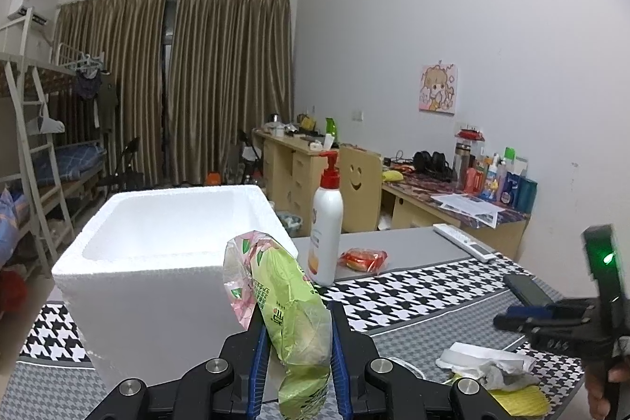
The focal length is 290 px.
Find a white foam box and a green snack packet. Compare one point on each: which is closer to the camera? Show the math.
White foam box: at (139, 278), depth ≈ 15.7 cm
Green snack packet: at (296, 316), depth ≈ 9.1 cm
Compare the depths: 9.1 < 15.7
Closer: green snack packet
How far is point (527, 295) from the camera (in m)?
0.40
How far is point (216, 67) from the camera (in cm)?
311.4
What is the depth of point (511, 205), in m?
1.02
